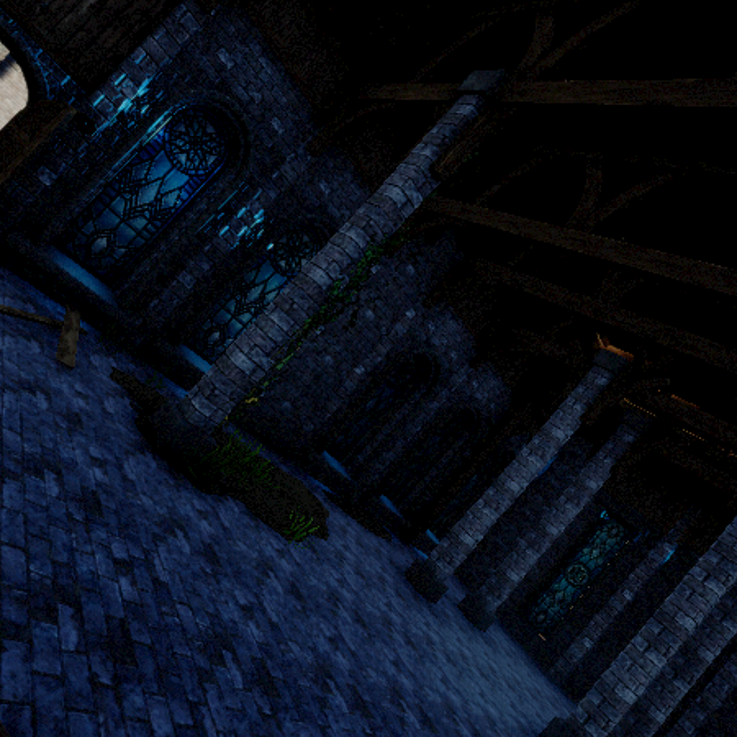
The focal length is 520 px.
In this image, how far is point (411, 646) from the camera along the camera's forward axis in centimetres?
845

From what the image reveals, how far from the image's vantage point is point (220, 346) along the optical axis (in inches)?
450

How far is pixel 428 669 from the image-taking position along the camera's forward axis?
814 cm

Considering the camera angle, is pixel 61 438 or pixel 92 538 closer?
pixel 92 538

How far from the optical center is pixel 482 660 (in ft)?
37.9

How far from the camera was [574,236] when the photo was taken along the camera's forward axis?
924cm

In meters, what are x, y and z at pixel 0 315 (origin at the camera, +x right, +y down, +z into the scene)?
(-4.73, -0.70, 6.39)

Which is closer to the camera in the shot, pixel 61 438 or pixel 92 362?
pixel 61 438

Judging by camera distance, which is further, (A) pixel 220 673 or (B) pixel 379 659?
(B) pixel 379 659

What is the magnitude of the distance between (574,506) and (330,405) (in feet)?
23.6

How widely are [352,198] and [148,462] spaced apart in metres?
7.34

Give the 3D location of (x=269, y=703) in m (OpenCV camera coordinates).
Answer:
(-0.80, 2.63, 4.19)

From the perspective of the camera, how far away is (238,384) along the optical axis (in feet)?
23.4

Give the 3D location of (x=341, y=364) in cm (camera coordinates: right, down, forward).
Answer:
(-71, -14, 1302)

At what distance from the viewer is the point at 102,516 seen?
176 inches

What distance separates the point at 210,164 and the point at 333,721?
29.6 ft

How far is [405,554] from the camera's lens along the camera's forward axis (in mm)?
15382

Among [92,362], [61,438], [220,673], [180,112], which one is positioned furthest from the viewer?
[180,112]

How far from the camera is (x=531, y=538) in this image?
14.8 metres

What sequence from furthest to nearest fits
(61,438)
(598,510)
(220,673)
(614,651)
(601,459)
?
(598,510) → (614,651) → (601,459) → (61,438) → (220,673)

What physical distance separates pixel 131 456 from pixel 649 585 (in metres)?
17.1

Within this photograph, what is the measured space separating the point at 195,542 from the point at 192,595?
3.08 ft

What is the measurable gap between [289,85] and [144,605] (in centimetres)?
900
